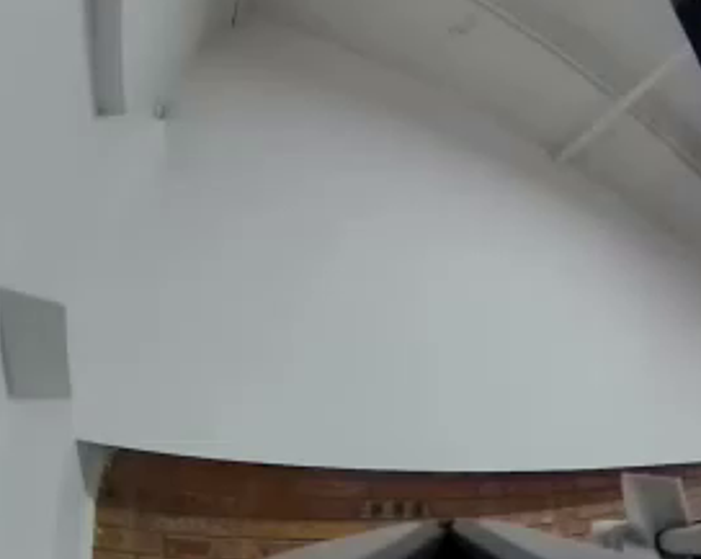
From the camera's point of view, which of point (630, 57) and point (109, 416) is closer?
point (109, 416)

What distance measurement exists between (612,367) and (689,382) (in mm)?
754

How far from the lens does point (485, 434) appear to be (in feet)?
3.343

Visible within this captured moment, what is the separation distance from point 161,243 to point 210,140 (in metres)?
0.383

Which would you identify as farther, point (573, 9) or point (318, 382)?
point (573, 9)

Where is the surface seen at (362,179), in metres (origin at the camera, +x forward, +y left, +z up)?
(1.316, -0.034, 0.338)

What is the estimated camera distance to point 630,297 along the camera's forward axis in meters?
1.622

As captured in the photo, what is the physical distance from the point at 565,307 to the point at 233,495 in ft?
4.411

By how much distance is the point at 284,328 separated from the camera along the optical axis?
98.7 cm

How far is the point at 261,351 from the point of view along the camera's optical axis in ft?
3.088

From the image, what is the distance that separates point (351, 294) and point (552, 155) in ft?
5.017

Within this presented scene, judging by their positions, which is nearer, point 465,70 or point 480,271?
point 480,271

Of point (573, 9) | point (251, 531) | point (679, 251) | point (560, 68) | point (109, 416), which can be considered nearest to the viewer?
point (109, 416)

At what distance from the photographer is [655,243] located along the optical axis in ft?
6.578

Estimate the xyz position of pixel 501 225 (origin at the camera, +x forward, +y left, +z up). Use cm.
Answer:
(146.8, -58.6, 22.7)

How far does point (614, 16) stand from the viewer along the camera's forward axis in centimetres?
136.2

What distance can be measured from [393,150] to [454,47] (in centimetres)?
62.7

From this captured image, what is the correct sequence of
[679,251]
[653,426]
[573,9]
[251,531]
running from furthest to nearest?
[679,251] > [573,9] > [653,426] > [251,531]

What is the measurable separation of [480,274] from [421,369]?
17.79 inches

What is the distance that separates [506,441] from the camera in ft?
3.370

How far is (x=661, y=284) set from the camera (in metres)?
1.818

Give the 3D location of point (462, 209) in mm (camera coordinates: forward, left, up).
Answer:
(1426, -412, 270)

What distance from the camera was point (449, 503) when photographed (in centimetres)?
102.8
